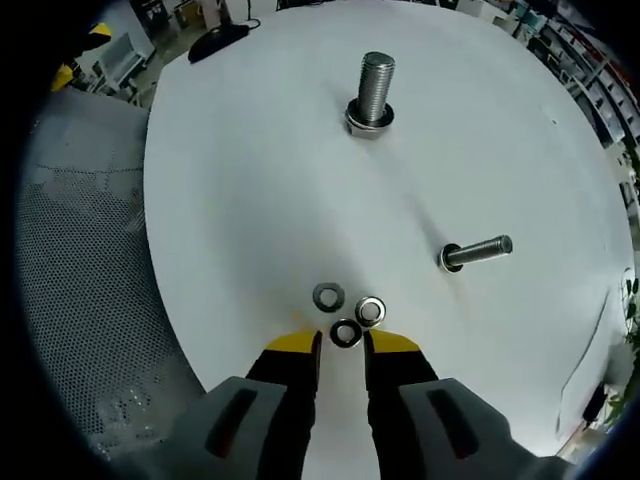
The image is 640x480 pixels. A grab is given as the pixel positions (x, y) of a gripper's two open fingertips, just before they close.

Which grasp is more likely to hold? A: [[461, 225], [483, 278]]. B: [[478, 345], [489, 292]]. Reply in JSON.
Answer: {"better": "A", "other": "misses"}

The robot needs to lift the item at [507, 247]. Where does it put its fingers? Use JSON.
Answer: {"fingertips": [[466, 225], [476, 280]]}

